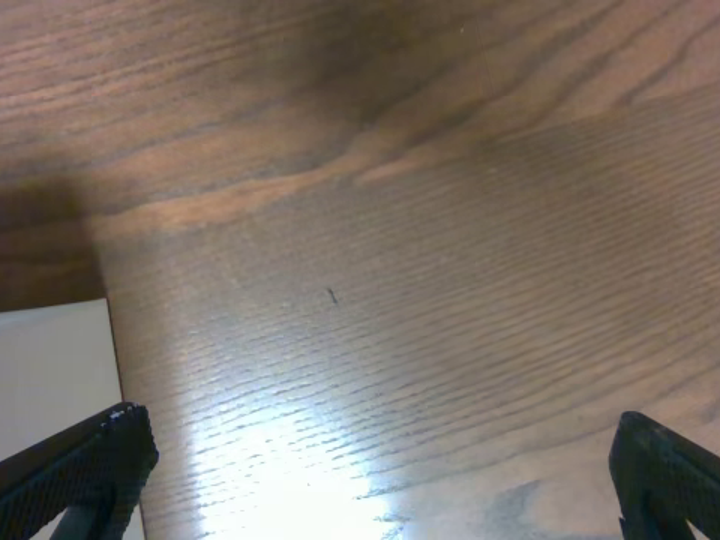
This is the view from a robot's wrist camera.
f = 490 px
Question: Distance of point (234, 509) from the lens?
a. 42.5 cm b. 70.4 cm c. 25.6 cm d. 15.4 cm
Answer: c.

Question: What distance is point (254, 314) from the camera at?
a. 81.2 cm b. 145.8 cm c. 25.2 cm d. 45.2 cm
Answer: c.

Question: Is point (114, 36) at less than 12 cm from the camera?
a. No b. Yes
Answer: a.

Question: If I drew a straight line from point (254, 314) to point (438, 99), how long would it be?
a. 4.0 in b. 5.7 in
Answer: b.

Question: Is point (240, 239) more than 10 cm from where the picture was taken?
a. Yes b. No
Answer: a.

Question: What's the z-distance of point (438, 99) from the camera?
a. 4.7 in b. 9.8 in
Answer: b.

